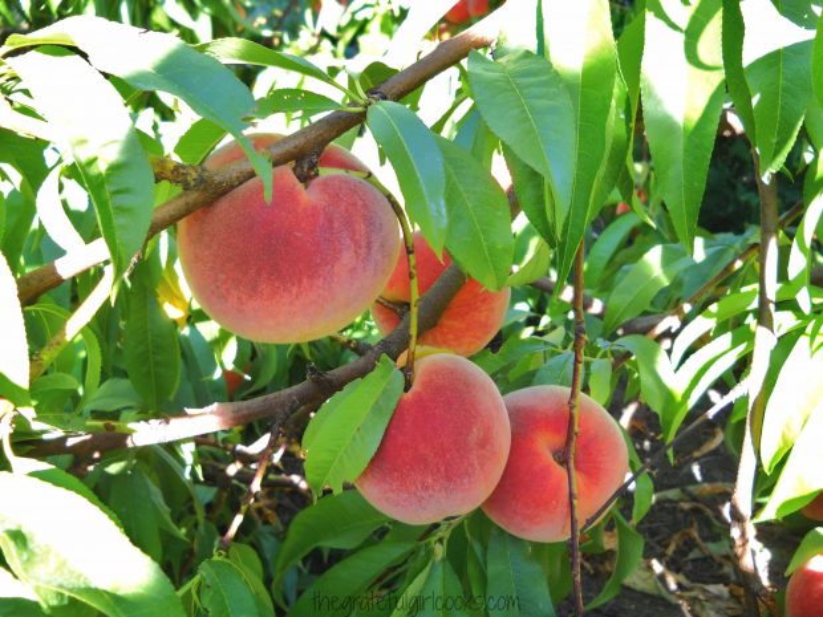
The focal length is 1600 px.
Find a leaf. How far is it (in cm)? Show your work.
Position in the image: (96, 145)
Opposite edges: (48, 47), (141, 246)
Size in the image = √((141 − 48)² + (246 − 47)²) = 220 px
True size ≈ 6.7 cm
Distance = focal length × true size ÷ size in the image = 1600 × 6.7 ÷ 220 = 48.7 cm
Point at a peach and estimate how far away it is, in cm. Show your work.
Position in the image: (290, 251)
Opposite edges: (186, 275), (396, 227)
Size in the image = √((396 − 186)² + (275 − 227)²) = 215 px
True size ≈ 7.9 cm
Distance = focal length × true size ÷ size in the image = 1600 × 7.9 ÷ 215 = 58.8 cm
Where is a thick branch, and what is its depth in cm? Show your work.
Position in the image: (276, 155)
Opposite edges: (21, 295), (515, 8)
Size in the image = √((515 − 21)² + (295 − 8)²) = 571 px
True size ≈ 20.4 cm
Distance = focal length × true size ÷ size in the image = 1600 × 20.4 ÷ 571 = 57.2 cm
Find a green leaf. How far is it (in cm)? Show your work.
Position in the image: (159, 73)
Opposite edges: (11, 36), (271, 174)
Size in the image = √((271 − 11)² + (174 − 36)²) = 294 px
True size ≈ 9.3 cm
Distance = focal length × true size ÷ size in the image = 1600 × 9.3 ÷ 294 = 50.6 cm
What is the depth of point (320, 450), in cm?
65.6
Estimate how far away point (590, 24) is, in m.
0.555
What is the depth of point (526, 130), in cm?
52.3
